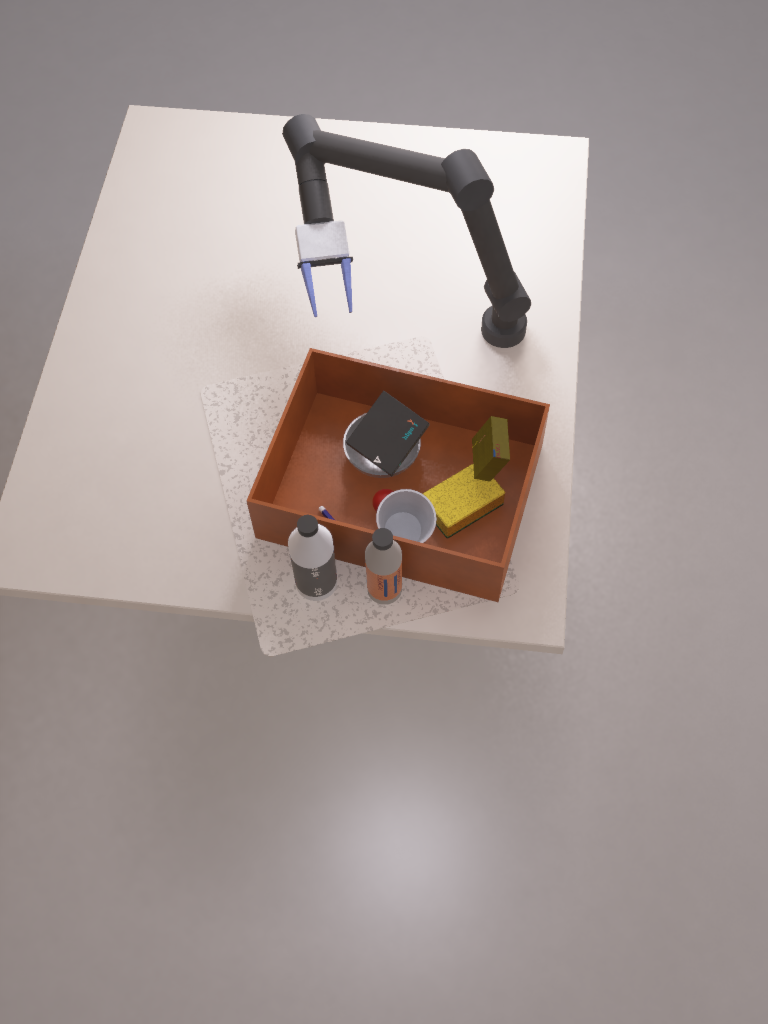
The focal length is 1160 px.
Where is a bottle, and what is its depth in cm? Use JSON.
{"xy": [312, 559], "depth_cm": 167.9}
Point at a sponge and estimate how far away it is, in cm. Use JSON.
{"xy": [463, 501], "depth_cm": 183.0}
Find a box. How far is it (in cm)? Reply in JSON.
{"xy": [490, 449], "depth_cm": 179.4}
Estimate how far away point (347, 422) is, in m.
1.955
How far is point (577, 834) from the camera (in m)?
2.400
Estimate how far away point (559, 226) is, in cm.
216.7
